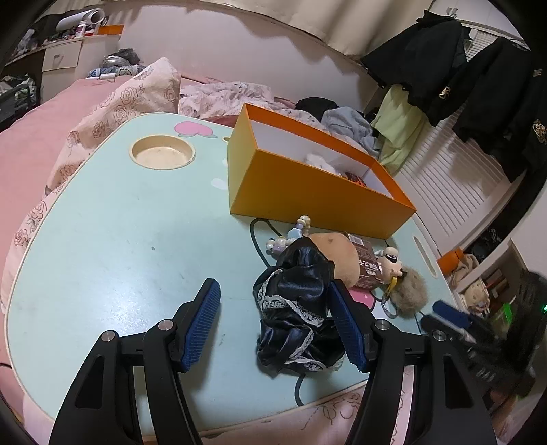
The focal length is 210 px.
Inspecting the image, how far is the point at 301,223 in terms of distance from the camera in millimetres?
179

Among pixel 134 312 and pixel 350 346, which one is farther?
pixel 134 312

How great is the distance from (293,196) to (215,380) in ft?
0.52

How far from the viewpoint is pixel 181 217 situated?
16.0 cm

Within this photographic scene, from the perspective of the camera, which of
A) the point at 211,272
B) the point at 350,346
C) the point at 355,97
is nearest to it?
the point at 350,346

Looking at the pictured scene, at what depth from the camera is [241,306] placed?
0.13 metres

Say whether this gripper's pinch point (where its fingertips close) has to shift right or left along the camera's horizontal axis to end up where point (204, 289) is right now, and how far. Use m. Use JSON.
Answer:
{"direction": "left", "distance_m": 0.035}

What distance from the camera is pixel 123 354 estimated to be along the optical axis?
56mm

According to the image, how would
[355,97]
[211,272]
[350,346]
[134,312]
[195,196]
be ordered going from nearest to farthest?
[350,346]
[134,312]
[211,272]
[195,196]
[355,97]

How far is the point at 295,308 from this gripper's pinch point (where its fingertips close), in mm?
27

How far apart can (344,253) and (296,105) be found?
1.31m

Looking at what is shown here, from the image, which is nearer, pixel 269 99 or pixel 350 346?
pixel 350 346

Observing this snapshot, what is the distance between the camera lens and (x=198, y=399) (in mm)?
82

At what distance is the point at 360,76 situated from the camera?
3.540ft

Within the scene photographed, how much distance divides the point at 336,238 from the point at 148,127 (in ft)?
0.88

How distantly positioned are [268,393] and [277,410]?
0.01m

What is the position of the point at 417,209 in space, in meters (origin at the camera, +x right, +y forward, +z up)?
(0.689, 0.817, 0.095)

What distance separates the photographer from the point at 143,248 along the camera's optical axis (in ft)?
0.42

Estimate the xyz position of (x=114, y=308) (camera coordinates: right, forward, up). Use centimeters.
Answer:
(-9.4, 9.3, -4.7)

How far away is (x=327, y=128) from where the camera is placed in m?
1.14

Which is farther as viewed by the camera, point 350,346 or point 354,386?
point 354,386

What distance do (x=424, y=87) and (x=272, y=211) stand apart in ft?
3.18

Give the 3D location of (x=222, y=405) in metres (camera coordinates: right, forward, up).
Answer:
(-0.027, 0.085, -0.098)

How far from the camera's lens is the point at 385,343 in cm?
6.2

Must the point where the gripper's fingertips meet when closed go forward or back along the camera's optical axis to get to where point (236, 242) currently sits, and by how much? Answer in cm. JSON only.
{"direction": "forward", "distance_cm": 3.7}

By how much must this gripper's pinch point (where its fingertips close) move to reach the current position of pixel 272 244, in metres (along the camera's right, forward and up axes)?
(0.001, 0.046, 0.022)

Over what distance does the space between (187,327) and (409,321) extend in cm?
23.8
